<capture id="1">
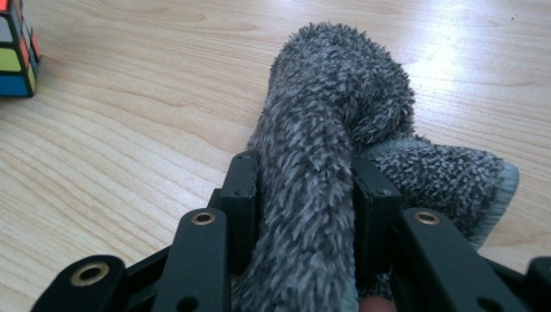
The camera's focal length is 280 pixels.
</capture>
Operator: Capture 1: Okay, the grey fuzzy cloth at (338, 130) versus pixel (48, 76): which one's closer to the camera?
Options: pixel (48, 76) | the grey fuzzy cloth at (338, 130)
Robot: the grey fuzzy cloth at (338, 130)
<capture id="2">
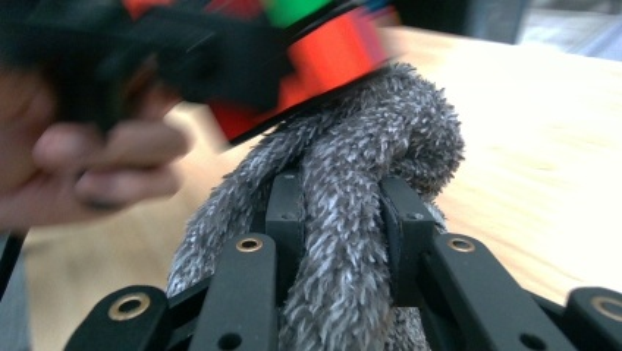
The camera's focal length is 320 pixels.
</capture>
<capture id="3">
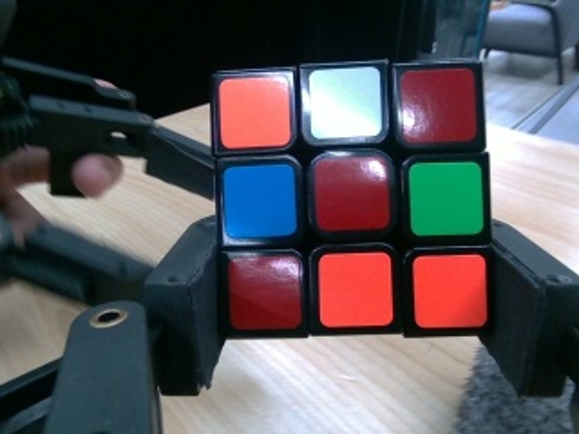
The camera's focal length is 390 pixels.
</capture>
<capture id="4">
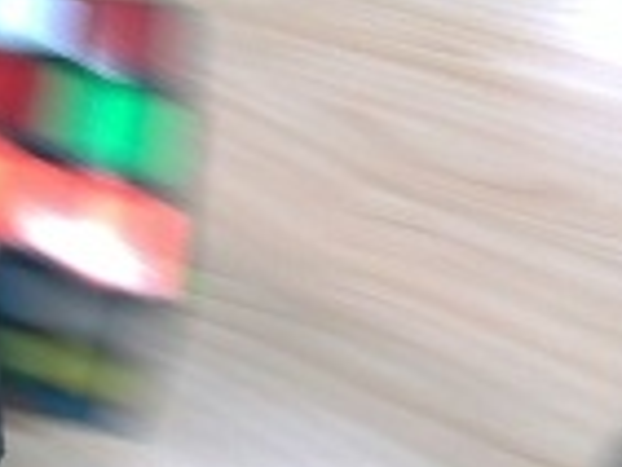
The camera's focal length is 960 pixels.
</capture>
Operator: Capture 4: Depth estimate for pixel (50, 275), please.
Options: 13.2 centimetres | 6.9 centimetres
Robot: 13.2 centimetres
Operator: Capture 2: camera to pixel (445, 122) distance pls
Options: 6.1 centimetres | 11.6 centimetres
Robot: 11.6 centimetres
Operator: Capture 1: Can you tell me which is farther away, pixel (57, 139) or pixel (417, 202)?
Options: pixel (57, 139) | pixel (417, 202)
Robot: pixel (57, 139)
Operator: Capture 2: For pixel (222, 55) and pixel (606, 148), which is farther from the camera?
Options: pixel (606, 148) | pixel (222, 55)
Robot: pixel (606, 148)
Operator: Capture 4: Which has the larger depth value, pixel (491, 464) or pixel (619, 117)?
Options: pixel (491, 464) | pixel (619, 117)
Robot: pixel (619, 117)
